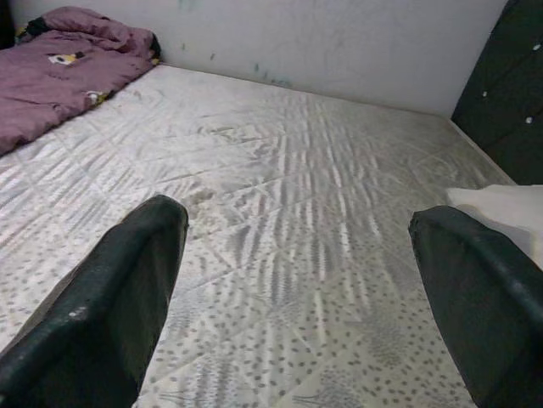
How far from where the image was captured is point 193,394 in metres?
0.408

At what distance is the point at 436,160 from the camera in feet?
3.665

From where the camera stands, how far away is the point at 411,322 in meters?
0.557

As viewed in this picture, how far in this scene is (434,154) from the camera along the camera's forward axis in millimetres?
1154

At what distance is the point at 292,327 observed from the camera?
50.8 centimetres

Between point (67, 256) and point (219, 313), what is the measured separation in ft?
0.861

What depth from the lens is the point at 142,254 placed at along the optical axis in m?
0.070

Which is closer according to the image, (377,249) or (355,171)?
(377,249)

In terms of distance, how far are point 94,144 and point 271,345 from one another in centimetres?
65.2

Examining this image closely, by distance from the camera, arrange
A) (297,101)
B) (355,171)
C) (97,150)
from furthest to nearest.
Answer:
1. (297,101)
2. (355,171)
3. (97,150)

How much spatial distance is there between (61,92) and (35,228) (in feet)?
1.876

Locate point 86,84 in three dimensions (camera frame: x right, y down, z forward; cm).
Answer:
(-56.9, -35.7, 105.6)

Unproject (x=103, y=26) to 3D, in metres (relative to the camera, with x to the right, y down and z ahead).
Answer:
(-0.648, -0.667, 1.319)

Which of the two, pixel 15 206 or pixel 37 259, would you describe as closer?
pixel 37 259

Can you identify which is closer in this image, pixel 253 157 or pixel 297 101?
pixel 253 157

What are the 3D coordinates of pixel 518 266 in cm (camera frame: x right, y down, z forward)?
(4.8, 1.3, 6.7)

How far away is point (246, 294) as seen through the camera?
1.784 feet

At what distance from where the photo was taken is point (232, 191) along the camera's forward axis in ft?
2.529

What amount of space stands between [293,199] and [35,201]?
51.1 cm

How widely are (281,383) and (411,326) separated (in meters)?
0.241

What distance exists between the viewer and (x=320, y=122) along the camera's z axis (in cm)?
120.6

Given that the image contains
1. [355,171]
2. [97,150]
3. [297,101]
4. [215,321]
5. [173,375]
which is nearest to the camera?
[173,375]

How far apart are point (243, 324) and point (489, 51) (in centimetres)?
138.5
